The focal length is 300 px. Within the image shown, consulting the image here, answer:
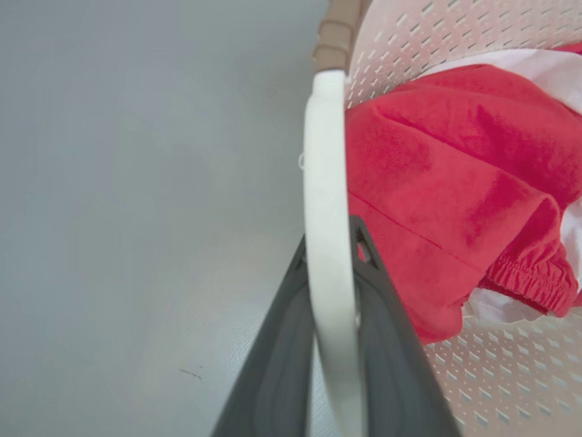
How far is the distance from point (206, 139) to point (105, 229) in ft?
0.35

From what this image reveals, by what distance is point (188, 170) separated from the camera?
0.23 meters

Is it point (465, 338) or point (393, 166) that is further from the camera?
point (465, 338)

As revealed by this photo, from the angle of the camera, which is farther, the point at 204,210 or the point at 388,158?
the point at 204,210

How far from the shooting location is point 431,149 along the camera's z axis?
0.13 m

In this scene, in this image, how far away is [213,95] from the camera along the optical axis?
0.22 meters

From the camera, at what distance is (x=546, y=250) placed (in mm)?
131

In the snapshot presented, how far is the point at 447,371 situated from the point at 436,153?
137mm

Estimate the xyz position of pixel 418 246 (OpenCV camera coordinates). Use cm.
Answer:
(5.8, 1.3, 12.9)

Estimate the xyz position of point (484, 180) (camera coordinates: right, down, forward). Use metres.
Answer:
(0.091, -0.018, 0.128)

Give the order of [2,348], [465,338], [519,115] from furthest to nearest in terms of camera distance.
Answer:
[2,348] → [465,338] → [519,115]

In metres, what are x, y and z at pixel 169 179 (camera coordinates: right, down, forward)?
(-0.091, -0.030, 0.235)

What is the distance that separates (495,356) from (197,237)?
220 millimetres

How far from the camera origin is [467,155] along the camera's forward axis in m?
0.13

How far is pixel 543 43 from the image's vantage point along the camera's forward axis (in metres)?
0.14

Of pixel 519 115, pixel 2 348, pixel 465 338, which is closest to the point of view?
pixel 519 115

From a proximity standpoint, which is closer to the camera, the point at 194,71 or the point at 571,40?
the point at 571,40

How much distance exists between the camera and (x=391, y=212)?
131mm

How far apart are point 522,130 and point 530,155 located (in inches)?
0.54

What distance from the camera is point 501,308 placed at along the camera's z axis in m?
0.18

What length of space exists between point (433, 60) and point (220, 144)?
0.506 ft

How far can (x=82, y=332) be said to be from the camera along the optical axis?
9.87 inches

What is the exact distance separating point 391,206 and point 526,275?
0.08m
